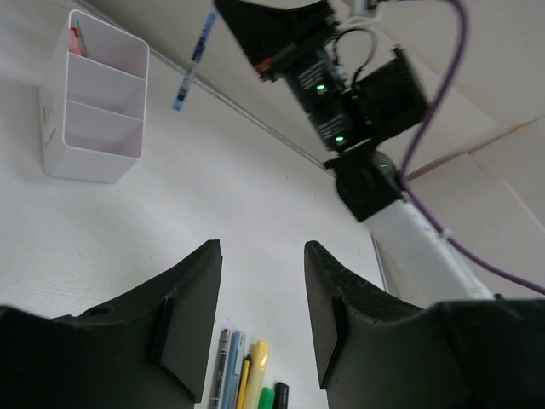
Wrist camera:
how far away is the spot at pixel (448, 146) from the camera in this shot 97.6 centimeters
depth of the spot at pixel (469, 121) 88.8 centimeters
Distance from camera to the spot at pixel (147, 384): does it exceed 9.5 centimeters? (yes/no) no
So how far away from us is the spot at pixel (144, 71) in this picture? 44.4 centimeters
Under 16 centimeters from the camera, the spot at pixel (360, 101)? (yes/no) no
